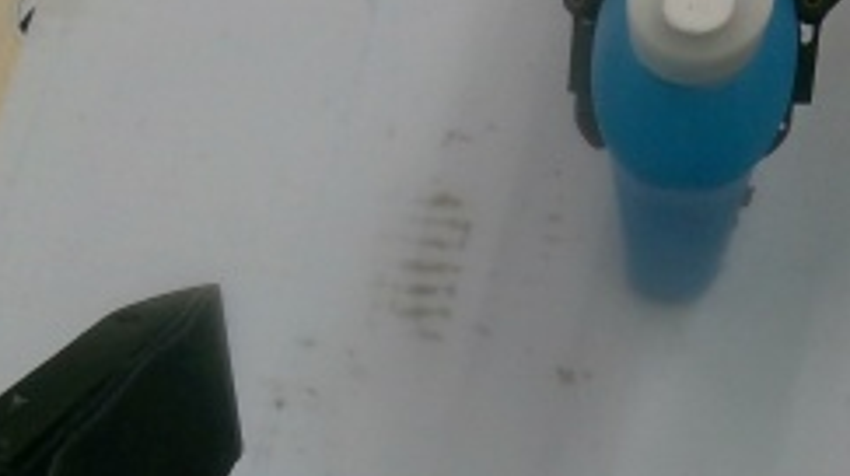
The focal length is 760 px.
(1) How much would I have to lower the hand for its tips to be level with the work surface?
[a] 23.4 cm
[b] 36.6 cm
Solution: a
